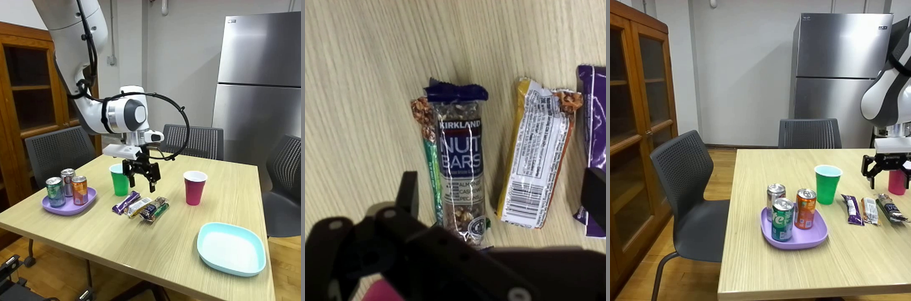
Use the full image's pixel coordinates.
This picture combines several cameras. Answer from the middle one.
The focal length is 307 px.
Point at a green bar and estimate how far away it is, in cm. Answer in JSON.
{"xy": [431, 162], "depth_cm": 26.0}
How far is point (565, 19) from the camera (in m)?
0.227
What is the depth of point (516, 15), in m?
0.231
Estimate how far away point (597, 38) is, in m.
0.229
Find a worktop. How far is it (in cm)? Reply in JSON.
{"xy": [340, 104], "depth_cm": 27.3}
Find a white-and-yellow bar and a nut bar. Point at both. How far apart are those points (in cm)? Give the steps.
White-and-yellow bar: at (533, 154), depth ≈ 24.5 cm
Nut bar: at (461, 151), depth ≈ 23.2 cm
Difference in the image plane ≈ 5.8 cm
Depth difference = 24.5 − 23.2 = 1.3 cm
Straight-line distance = √(difference in the image plane² + depth difference²) = √(5.8² + 1.3²) = 5.9 cm
